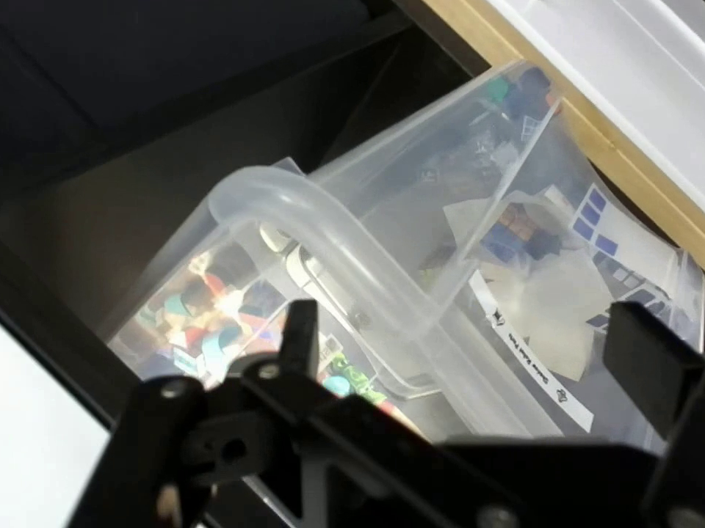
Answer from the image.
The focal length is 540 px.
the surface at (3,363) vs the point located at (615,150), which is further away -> the point located at (615,150)
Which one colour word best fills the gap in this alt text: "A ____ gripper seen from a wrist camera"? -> Black
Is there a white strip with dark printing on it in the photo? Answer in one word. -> Yes
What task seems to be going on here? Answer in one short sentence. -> The gripper seems to be reaching towards clear plastic bins of small items.
